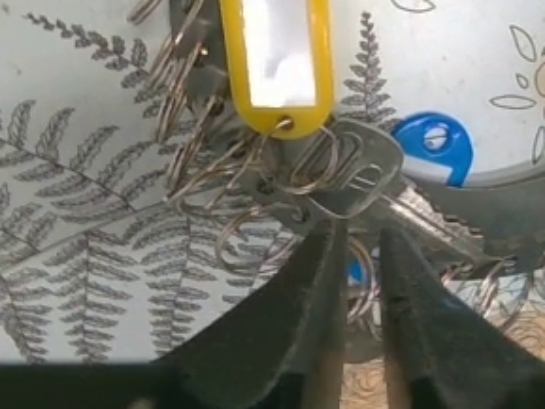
Let me know the depth of the point at 170,327. Use cm.
By my estimate, the point at 170,327 is 19.6 centimetres from the camera.
Find the distance between the point at 170,327 and the point at 476,259. Use cm.
The distance from the point at 170,327 to the point at 476,259 is 8.0 centimetres.
Camera distance of the point at 542,63? Use cm.
Relative to the camera, the point at 542,63 sits at a depth of 16.4 centimetres.
In terms of depth, which comes first from the camera: the point at 476,259 or the point at 319,78?
Of the point at 476,259 and the point at 319,78, the one in front from the camera's view is the point at 319,78.
i need the depth for the point at 40,163
Use cm.
The distance from the camera to the point at 40,163 is 17.1 centimetres.
Depth estimate for the point at 334,87, please. Use cm.
The point at 334,87 sits 16.5 centimetres from the camera.
Find the depth of the point at 364,376. Use cm.
The depth of the point at 364,376 is 20.8 centimetres.
